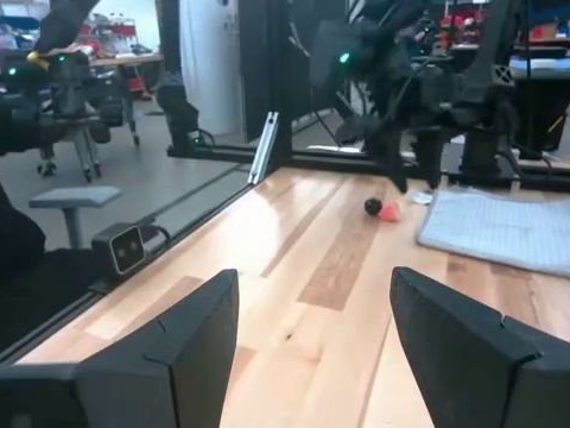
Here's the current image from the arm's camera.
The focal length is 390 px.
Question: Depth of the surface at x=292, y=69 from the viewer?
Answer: About 71.1cm.

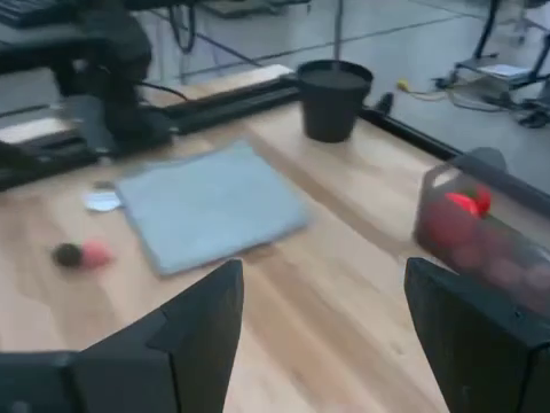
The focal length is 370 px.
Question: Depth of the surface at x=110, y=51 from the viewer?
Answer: About 46.2cm.

